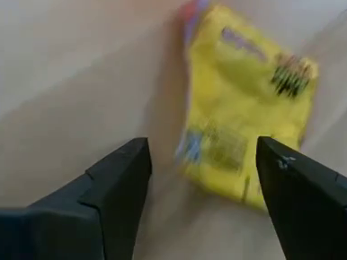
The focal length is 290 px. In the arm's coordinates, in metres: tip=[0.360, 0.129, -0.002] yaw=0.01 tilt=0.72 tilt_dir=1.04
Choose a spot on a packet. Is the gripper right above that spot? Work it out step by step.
Packet: pixel (246, 124)
Where the gripper would land: (203, 152)
Gap right in the image ≈ 0.021 m
Gap up in the image ≈ 0.013 m
Image right, in the arm's axes = (cos(yaw), sin(yaw)) = (cos(0.01), sin(0.01)) = (1.000, 0.010)
Image up, in the arm's axes = (-sin(yaw), cos(yaw)) = (-0.010, 1.000)
Move = gap right × image right + gap up × image up = 0.021 × (1.000, 0.010) + 0.013 × (-0.010, 1.000) = (0.021, 0.013) m
Goal = tip + move = (0.360, 0.129) + (0.021, 0.013) = (0.381, 0.142) m
Length of the move = √(0.021² + 0.013²) = 0.025 m
Lined up (within 0.02 m)? 0.025 ≥ 0.02, so no
